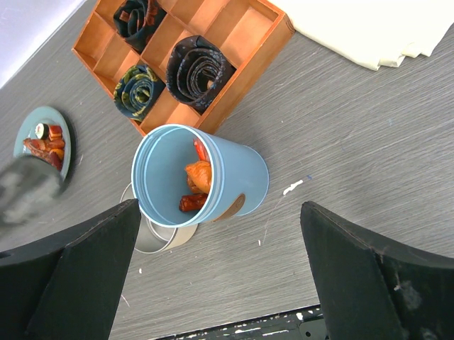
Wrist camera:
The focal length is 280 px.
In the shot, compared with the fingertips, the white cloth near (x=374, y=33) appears higher.
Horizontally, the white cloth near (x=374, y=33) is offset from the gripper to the right.
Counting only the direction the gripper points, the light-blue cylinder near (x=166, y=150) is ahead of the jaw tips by 0.15 meters.
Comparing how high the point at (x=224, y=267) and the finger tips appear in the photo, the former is lower.
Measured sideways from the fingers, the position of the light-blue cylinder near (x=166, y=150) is 0.06 meters to the left.
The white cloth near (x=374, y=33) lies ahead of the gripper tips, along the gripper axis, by 0.25 meters.
